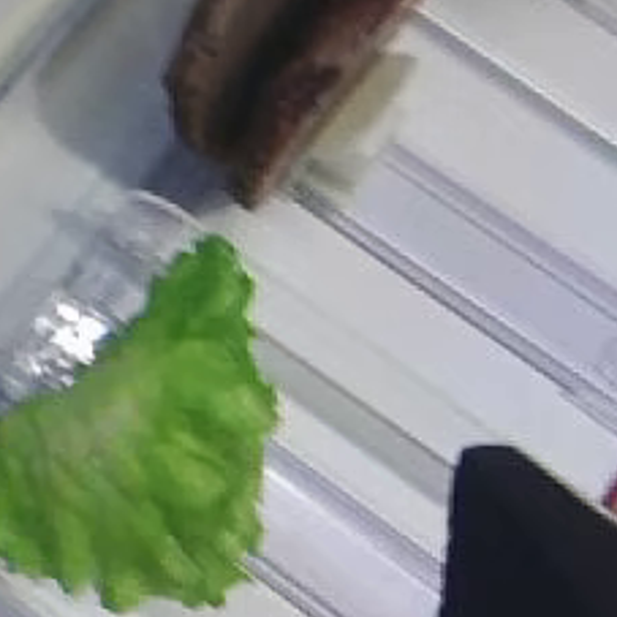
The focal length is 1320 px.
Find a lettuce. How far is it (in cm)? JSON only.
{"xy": [112, 485], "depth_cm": 34.0}
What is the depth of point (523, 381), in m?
0.410
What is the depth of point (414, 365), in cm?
40.9
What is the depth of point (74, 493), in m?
0.349
